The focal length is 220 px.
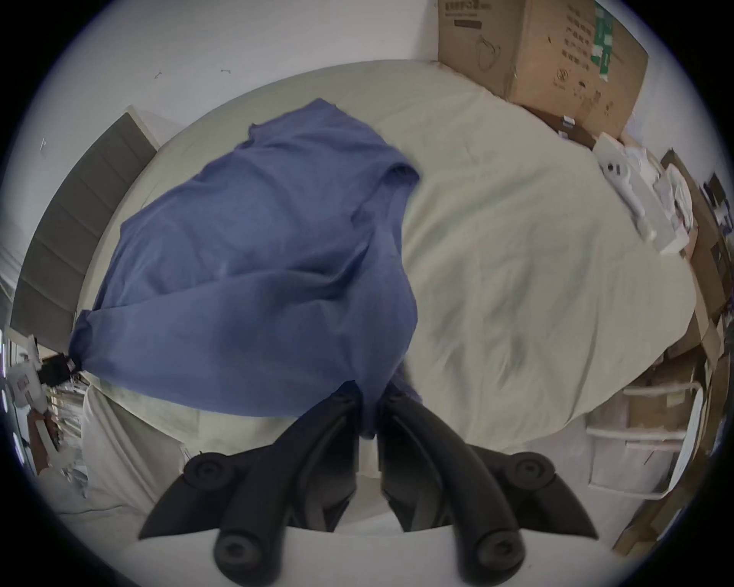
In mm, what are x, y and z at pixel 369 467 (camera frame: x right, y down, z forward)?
(2, 116, 116)

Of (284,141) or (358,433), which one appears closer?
(358,433)

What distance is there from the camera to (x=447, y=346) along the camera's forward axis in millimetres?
135

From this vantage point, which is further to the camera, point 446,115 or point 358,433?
point 446,115

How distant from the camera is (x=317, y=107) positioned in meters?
0.291

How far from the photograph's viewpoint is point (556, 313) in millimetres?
131

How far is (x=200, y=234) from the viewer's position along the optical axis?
19.9 centimetres

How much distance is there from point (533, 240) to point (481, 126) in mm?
228

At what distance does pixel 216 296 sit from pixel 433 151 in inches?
10.70

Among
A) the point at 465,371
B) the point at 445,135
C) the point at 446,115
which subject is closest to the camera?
the point at 465,371

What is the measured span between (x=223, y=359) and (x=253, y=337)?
0.031m

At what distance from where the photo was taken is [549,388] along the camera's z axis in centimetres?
11.2

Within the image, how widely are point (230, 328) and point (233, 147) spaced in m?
0.370

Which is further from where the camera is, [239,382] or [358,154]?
[358,154]

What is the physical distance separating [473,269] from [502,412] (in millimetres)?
107

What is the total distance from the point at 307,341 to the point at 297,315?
0.020m

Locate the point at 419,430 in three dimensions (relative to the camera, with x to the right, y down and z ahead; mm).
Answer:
(18, 48, 65)

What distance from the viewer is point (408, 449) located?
0.064 meters

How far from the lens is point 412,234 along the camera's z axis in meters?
0.170

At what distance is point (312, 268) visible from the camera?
6.39 inches

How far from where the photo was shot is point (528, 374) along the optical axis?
0.119 meters

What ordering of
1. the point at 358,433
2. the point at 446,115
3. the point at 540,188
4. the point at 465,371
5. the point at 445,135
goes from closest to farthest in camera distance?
the point at 358,433 < the point at 465,371 < the point at 540,188 < the point at 445,135 < the point at 446,115

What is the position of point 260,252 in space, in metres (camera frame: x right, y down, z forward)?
(-0.093, -0.037, 0.175)
